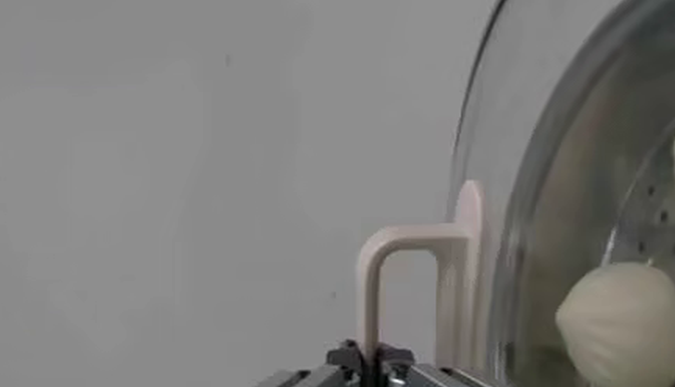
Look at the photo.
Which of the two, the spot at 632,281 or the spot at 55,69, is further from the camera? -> spot at 55,69
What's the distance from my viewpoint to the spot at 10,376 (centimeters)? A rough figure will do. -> 54
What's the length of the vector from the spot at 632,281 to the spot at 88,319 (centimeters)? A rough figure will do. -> 51
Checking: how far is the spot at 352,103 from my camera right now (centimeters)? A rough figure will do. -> 53
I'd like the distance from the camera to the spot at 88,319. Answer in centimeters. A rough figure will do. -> 53
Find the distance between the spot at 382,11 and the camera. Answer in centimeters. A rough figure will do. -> 52
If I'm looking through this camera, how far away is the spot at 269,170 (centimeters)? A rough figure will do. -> 53
